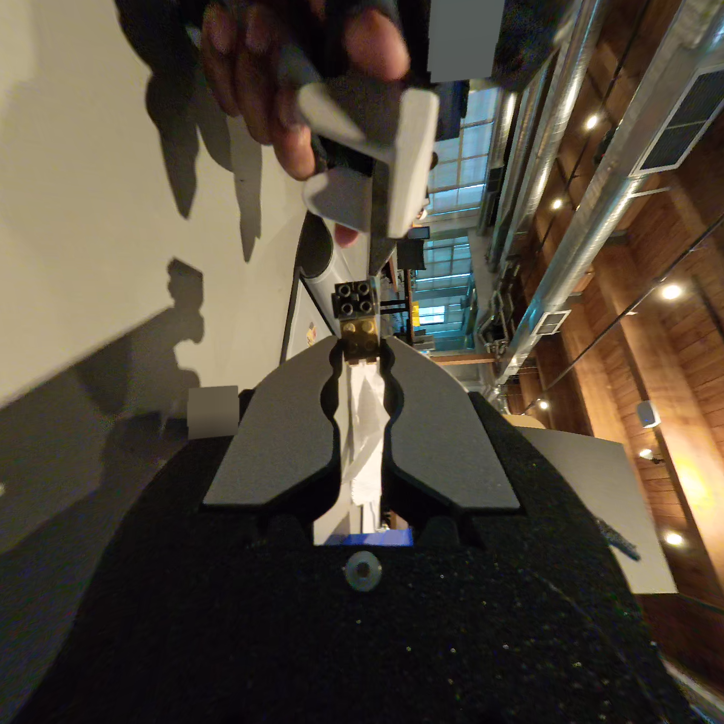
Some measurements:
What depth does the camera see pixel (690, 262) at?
286 centimetres
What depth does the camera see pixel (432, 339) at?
452 centimetres
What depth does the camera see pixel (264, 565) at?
5 centimetres
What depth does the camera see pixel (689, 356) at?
296 centimetres
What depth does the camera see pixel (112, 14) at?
12 centimetres
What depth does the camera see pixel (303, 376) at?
10 centimetres
